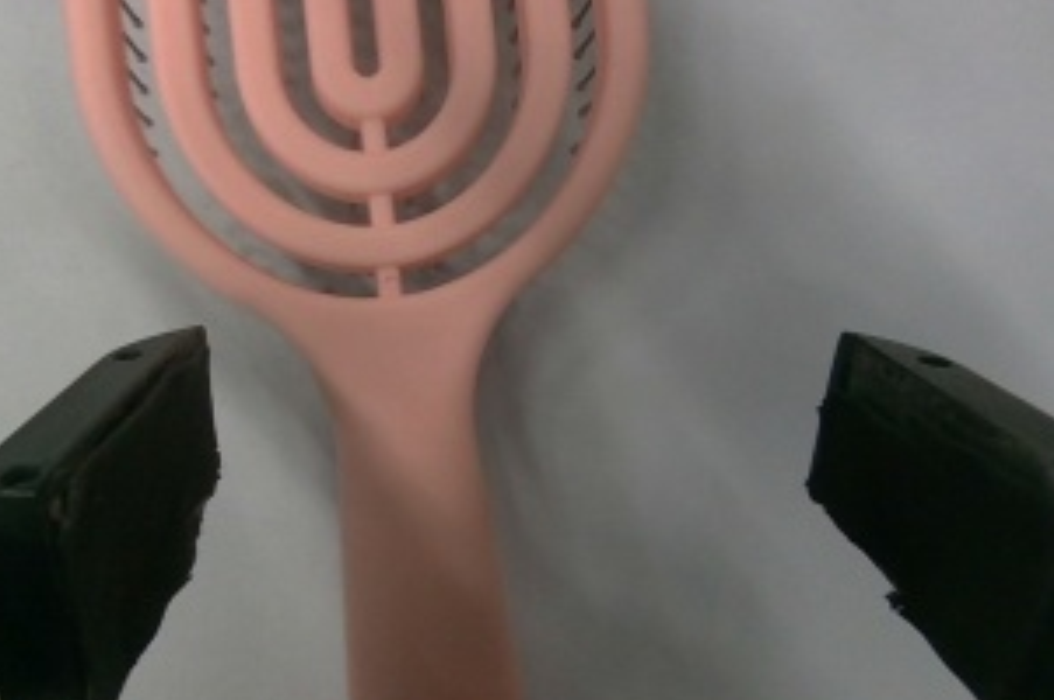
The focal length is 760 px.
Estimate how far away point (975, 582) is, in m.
0.07
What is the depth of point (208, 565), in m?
0.13
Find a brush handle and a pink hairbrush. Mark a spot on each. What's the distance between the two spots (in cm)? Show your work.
Brush handle: pixel (428, 642), depth ~ 10.4 cm
Pink hairbrush: pixel (393, 92), depth ~ 9.9 cm
Difference across the image ~ 7.4 cm
Depth difference = 10.4 - 9.9 = 0.5 cm
Straight-line distance = sqrt(difference across the image**2 + depth difference**2) = sqrt(7.4**2 + 0.5**2) = 7.4 cm
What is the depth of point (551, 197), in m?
0.10
